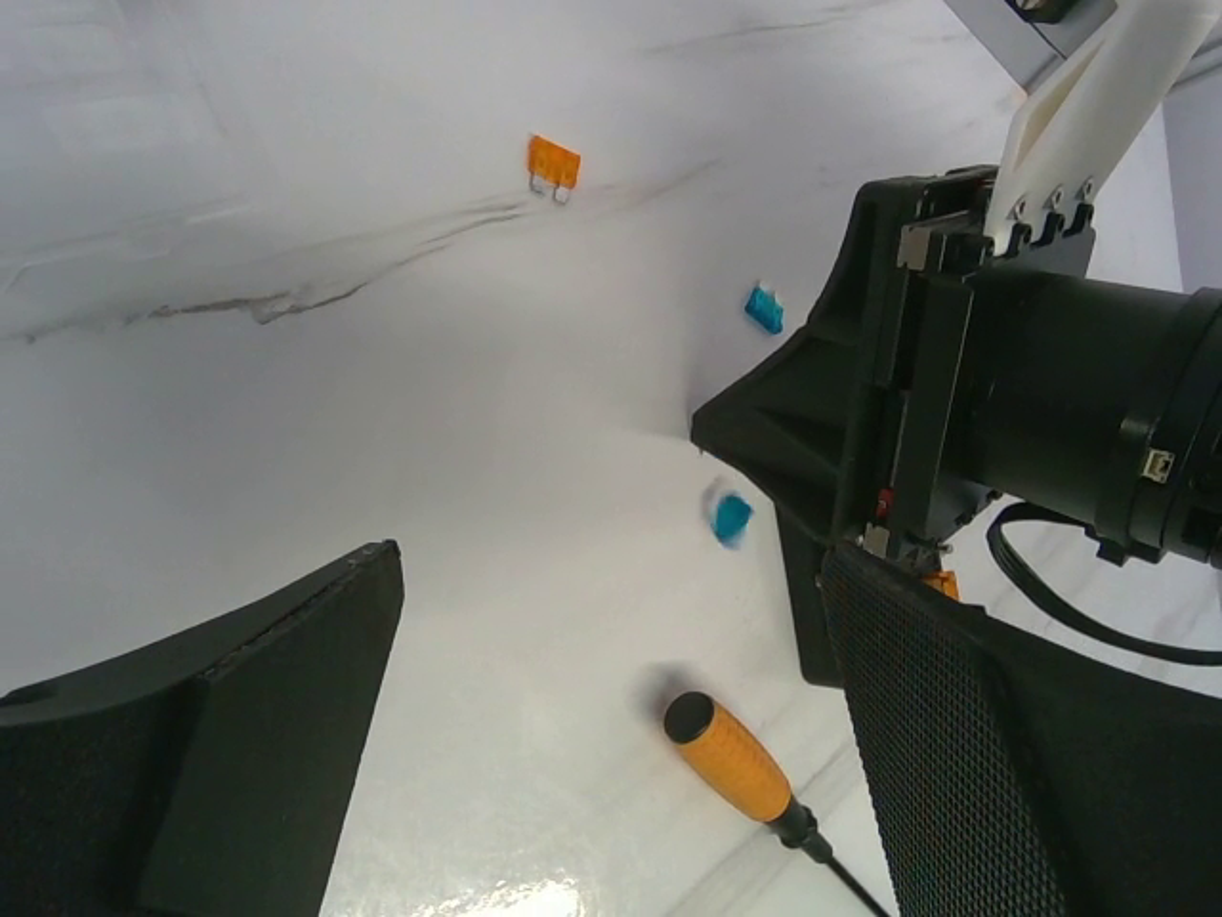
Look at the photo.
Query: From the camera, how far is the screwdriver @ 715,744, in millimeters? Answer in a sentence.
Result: The z-distance from the camera to the screwdriver @ 715,744 is 239 mm.
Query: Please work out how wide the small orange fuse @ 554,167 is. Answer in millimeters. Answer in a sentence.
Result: Measured across, the small orange fuse @ 554,167 comes to 17 mm.
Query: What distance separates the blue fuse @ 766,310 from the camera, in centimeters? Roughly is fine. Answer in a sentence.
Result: The depth of the blue fuse @ 766,310 is 31 cm.
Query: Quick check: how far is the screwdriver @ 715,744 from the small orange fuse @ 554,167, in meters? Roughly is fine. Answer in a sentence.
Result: The real-world distance between the screwdriver @ 715,744 and the small orange fuse @ 554,167 is approximately 0.20 m.
